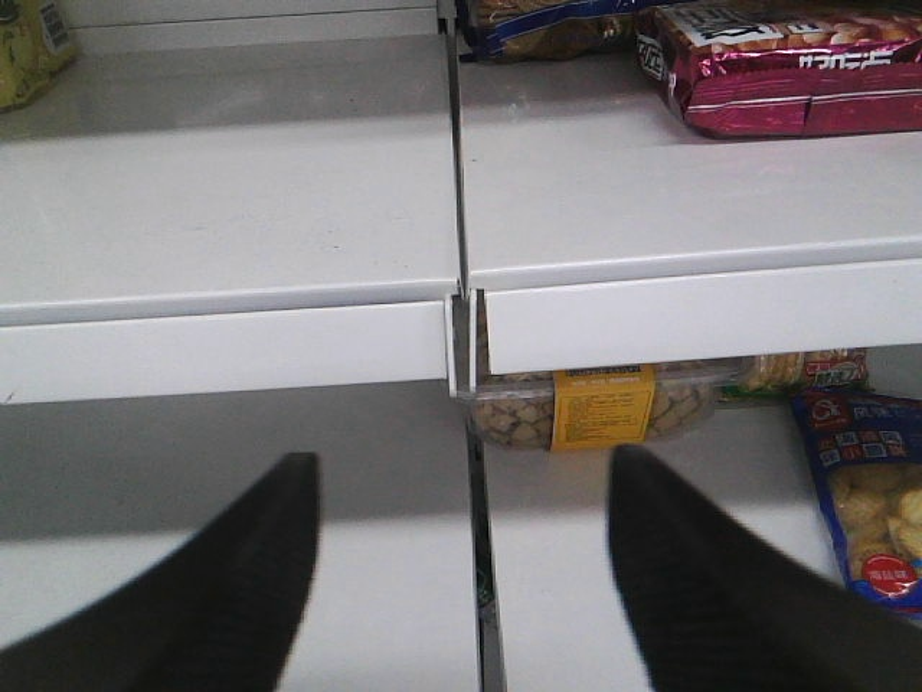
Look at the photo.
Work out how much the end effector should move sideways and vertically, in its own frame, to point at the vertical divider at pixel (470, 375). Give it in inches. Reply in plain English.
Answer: Go 0.2 inches to the right and 1.4 inches down.
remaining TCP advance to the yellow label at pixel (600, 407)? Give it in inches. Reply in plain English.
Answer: About 14.3 inches, forward only.
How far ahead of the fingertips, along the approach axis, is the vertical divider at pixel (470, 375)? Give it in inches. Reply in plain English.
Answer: 4.8 inches more.
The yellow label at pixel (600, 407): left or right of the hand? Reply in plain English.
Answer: Right, no doubt.
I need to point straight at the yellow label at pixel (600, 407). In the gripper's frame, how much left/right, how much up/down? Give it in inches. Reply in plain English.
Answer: To line the gripper up with the yellow label at pixel (600, 407) in its own frame, it should move 4.2 inches to the right and 6.9 inches down.
